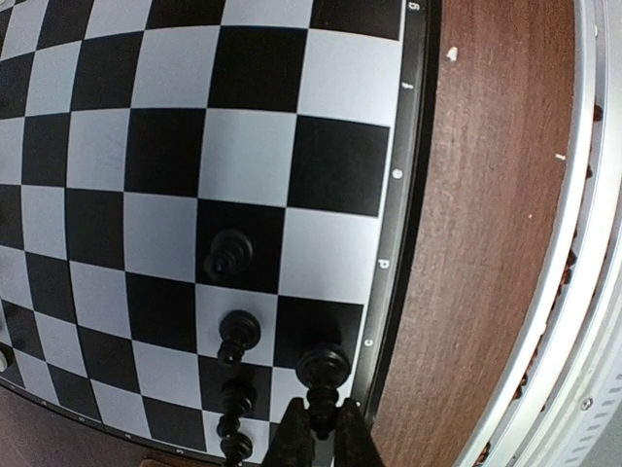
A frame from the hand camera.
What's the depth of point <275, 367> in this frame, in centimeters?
approximately 12.3 cm
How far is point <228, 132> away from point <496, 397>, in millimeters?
approximately 182 mm
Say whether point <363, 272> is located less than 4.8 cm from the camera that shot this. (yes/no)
no
